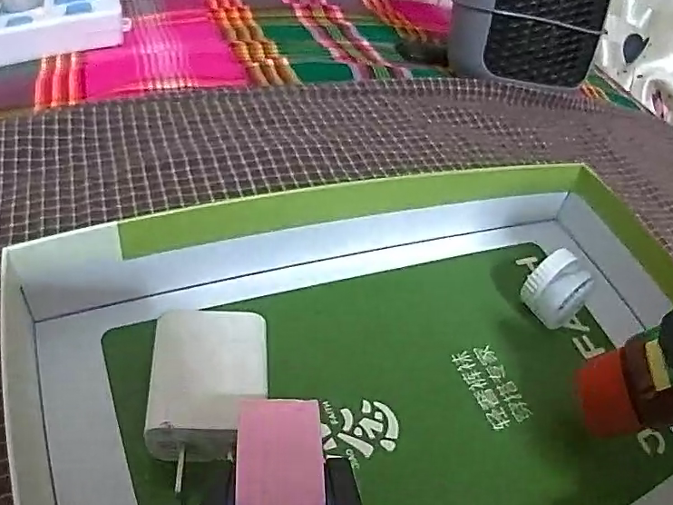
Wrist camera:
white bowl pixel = Not in this picture.
measured depth of the white ribbed cap = 0.184 m.
white plug adapter position in the image = (x=207, y=382)
